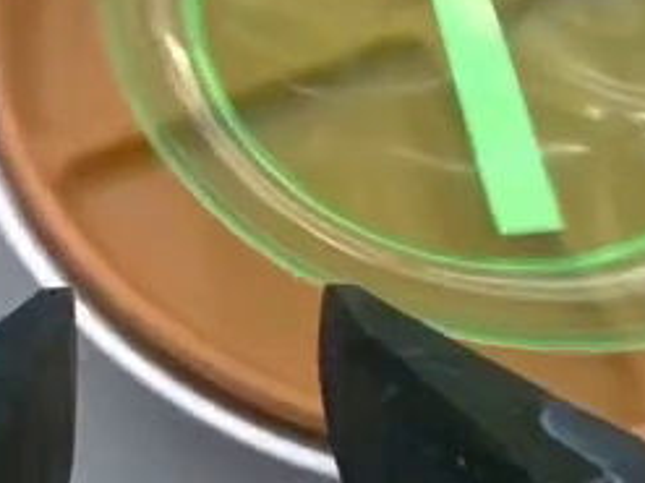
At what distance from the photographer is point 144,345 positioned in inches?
5.58

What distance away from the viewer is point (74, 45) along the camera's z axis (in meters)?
0.161

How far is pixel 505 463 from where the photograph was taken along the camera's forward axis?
0.070 metres

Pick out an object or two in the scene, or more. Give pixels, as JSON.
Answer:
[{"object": "orange dish", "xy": [82, 238]}]

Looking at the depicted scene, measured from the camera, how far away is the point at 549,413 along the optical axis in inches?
3.00

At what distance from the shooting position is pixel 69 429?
9.3cm

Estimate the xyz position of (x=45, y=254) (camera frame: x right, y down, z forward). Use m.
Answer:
(-0.048, 0.002, 0.143)

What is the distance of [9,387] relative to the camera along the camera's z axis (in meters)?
0.071

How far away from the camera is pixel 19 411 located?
0.227 ft

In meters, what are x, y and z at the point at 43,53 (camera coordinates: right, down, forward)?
(-0.055, -0.037, 0.159)

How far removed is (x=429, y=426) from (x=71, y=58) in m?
0.112

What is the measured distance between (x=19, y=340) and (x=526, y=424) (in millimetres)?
47

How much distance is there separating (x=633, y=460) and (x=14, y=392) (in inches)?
1.92

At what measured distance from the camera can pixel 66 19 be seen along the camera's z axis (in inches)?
6.42
